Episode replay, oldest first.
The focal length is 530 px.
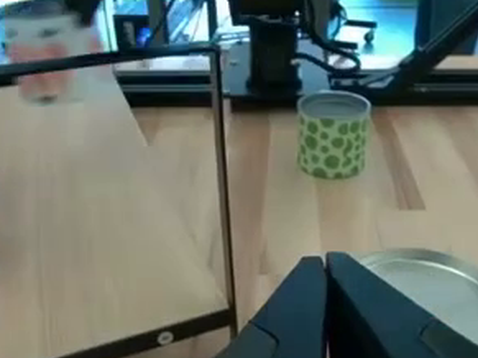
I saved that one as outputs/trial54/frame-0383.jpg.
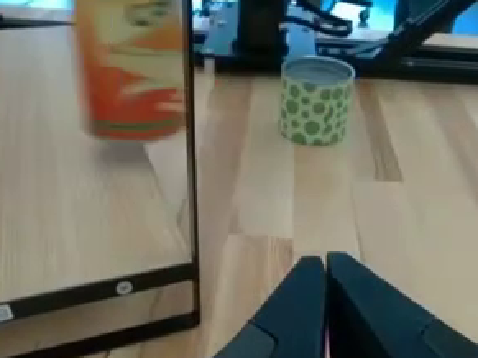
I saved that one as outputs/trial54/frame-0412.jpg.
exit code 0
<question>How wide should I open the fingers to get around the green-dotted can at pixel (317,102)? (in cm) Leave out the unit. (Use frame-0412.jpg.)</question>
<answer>6.0</answer>
